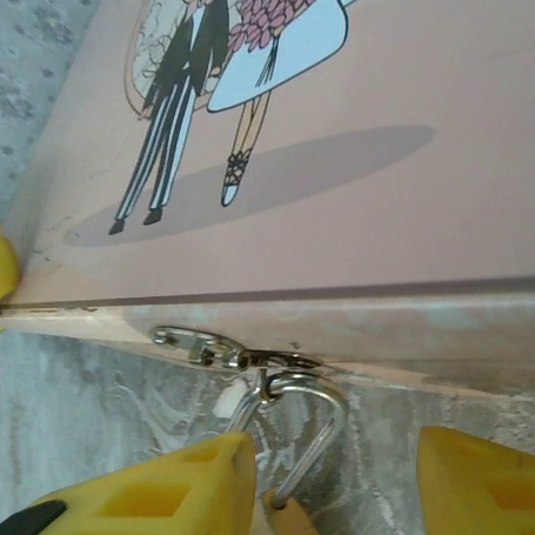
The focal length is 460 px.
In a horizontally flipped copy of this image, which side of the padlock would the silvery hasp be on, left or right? Right.
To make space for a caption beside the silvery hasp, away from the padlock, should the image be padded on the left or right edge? Left.
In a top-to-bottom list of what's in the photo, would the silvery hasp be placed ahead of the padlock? Yes.
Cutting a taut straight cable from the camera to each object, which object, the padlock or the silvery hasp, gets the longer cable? The padlock.
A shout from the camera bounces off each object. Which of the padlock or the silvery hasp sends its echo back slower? The padlock.
